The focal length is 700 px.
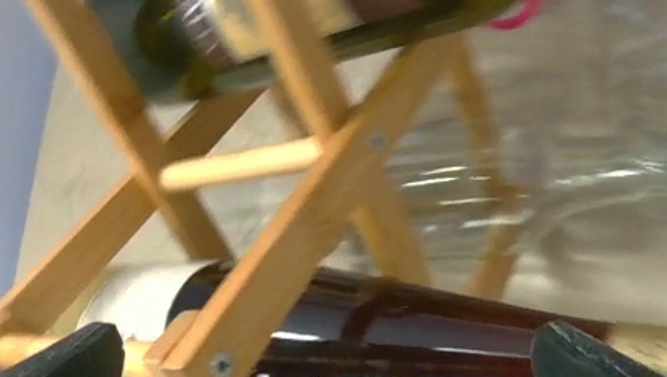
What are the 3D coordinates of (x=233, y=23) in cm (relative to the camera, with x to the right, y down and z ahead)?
(-3.8, -6.2, 27.4)

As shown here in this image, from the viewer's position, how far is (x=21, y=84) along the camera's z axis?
0.710 metres

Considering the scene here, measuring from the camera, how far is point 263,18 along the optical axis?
0.228 metres

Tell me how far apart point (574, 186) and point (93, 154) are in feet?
1.430

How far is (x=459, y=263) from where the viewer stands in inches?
15.36

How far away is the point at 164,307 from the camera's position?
9.40 inches

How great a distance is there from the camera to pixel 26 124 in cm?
71.8

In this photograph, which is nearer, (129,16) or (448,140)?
(129,16)

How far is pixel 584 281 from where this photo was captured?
347 mm

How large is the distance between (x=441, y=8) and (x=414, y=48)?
0.033 metres

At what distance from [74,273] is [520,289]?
226 mm

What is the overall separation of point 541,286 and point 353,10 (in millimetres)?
189

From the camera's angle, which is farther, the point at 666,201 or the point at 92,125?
the point at 92,125

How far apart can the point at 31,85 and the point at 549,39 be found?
0.539 meters

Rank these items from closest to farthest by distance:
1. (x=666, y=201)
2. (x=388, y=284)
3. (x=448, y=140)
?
1. (x=388, y=284)
2. (x=666, y=201)
3. (x=448, y=140)

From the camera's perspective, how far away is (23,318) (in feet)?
0.746

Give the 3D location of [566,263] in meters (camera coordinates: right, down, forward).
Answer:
(0.119, 0.039, 0.354)

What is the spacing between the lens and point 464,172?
0.398 meters

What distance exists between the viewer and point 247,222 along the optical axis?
50.0 centimetres

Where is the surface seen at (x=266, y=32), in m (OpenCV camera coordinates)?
(-0.021, -0.049, 0.230)

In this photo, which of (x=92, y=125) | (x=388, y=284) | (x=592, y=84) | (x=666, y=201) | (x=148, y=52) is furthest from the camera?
(x=92, y=125)

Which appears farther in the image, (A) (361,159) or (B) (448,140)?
(B) (448,140)

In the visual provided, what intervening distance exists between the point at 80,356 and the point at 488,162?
0.267m
